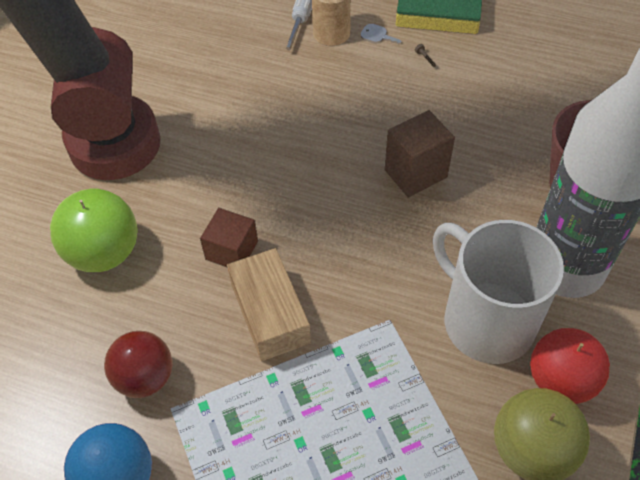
<question>distance camera the cube at <228, 237>
Measure in cm. A rough figure will do. Spell it out.</question>
<answer>seventy-three centimetres</answer>
<question>does the mug at <503, 276> exceed 60 centimetres in distance from the camera
(Y/N)</question>
<answer>Y</answer>
<question>Please tell me the depth of the block at <269, 304> as seen from the camera. Measure in cm. A rough figure will do. Spell it out.</question>
<answer>sixty-nine centimetres</answer>
<question>Find the distance between the ball at <138, 364> and the camera. Measure in cm. A rough figure will do. Spell it out.</question>
<answer>sixty-five centimetres</answer>
<question>please estimate depth for point <268, 271>
Measure in cm. A rough figure will do. Spell it out.</question>
<answer>seventy-one centimetres</answer>
<question>How far apart, point to point, are the cube at <228, 237> and the mug at <503, 276>? Measure in cm. A rough figure will do. Spell it out.</question>
<answer>twenty-five centimetres</answer>
<question>Estimate the distance from the camera to point <379, 245>. Measure in cm. A rough figure will do. Spell it out.</question>
<answer>seventy-seven centimetres</answer>
